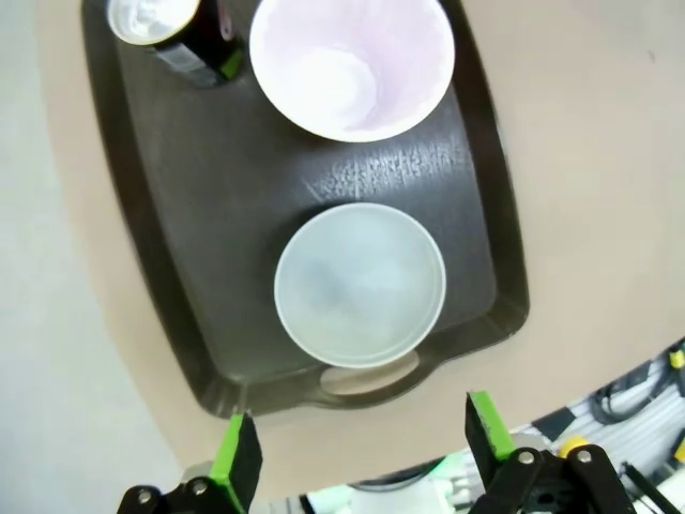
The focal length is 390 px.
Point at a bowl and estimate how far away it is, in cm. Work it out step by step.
Position in the image: (359, 284)
Edge pixels: (292, 339), (437, 246)
Size in the image = √((437 − 292)² + (339 − 246)²) = 172 px
True size ≈ 11.3 cm
Depth = focal length × true size / size in the image = 390 × 11.3 / 172 = 25.6 cm
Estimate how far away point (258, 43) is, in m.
0.158
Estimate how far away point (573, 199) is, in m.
0.308
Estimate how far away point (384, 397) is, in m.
0.292
